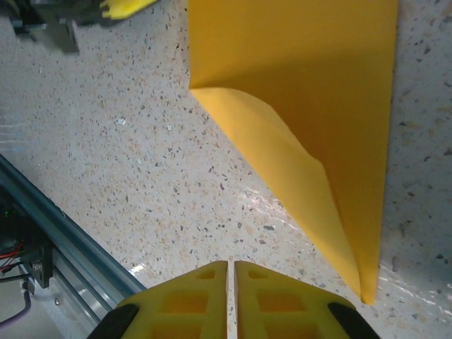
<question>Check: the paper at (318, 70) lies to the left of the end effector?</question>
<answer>No.</answer>
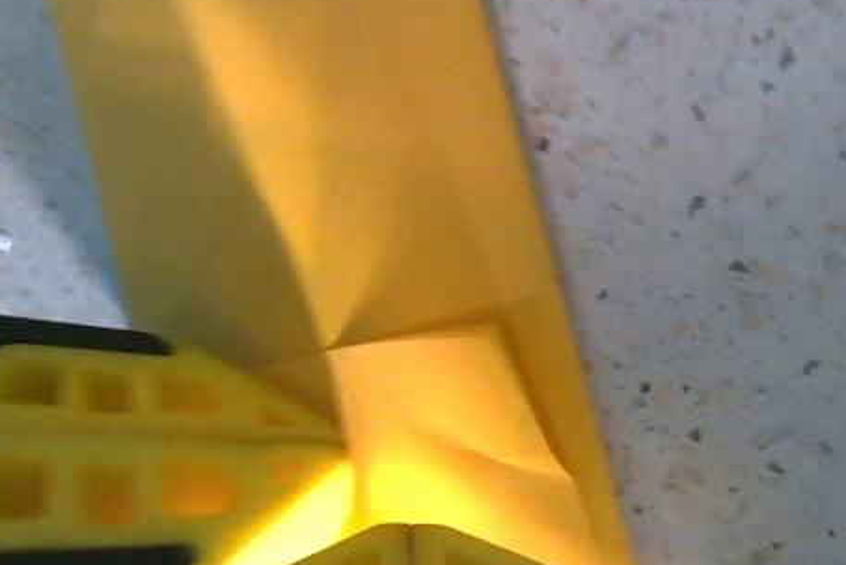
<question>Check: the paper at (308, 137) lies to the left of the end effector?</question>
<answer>Yes.</answer>
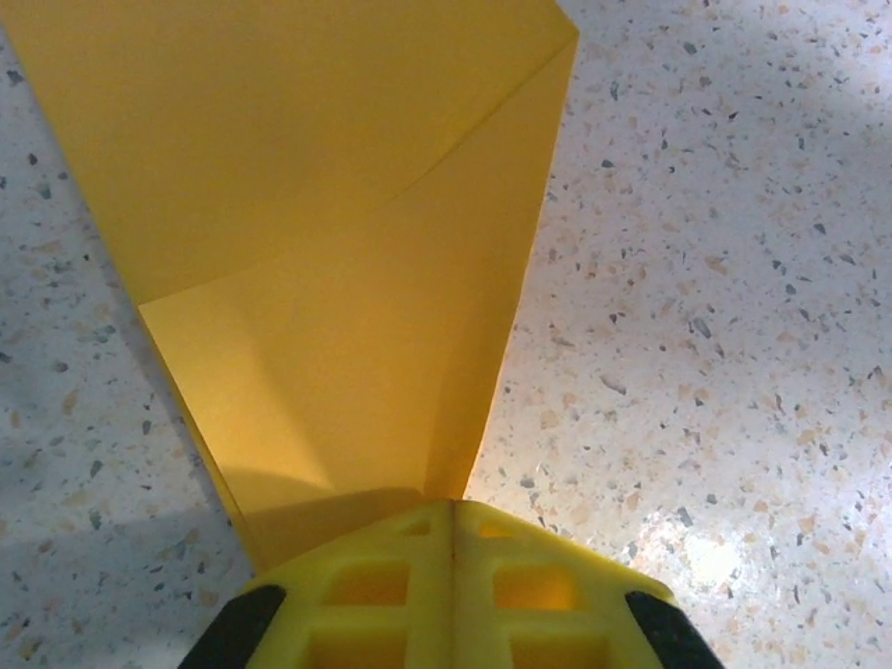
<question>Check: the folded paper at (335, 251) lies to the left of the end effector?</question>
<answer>Yes.</answer>
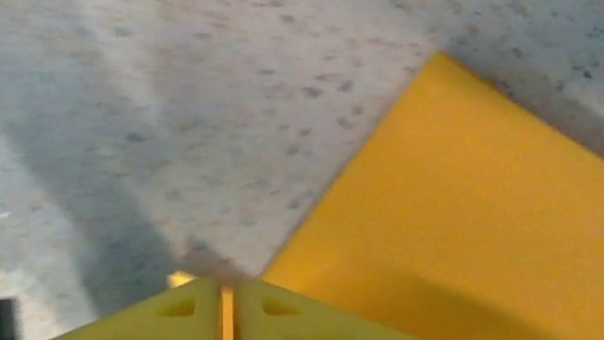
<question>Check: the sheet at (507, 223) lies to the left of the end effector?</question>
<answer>No.</answer>
